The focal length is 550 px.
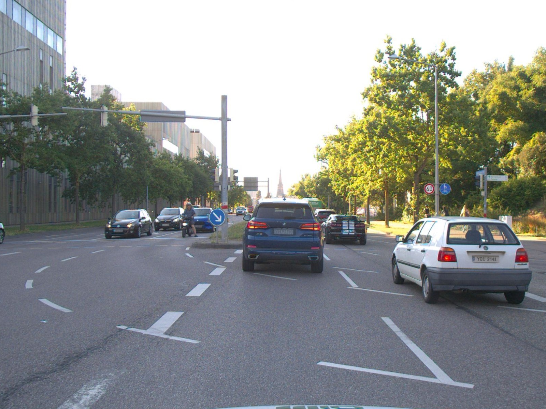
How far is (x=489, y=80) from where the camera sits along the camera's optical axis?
181 feet

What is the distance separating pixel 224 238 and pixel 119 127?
34334 millimetres

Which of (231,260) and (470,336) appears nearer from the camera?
(470,336)

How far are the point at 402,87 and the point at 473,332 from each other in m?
29.1

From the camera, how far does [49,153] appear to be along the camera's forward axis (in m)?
40.2

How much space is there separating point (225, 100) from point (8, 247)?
1112 cm

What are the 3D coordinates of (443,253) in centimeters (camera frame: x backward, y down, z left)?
(-861, 74, -269)

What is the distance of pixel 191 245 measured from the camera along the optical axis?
21824 millimetres

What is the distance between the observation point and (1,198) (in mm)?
47577

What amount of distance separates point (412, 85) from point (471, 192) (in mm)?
13045

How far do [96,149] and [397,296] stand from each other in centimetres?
4844

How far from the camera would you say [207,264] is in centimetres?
1506

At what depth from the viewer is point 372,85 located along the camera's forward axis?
37.7 metres

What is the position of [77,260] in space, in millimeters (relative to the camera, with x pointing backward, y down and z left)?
(-16746, 1600, 5849)

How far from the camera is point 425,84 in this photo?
107 feet

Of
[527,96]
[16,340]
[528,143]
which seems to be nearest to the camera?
[16,340]

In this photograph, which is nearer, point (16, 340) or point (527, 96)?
point (16, 340)

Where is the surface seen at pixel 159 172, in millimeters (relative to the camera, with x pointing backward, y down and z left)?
(-74642, -4087, 15206)

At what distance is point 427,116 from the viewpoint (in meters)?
35.3

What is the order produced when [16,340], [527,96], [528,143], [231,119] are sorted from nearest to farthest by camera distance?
[16,340] → [231,119] → [528,143] → [527,96]

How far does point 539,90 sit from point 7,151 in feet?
141

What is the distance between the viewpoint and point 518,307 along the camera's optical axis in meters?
8.69

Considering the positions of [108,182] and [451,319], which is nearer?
[451,319]
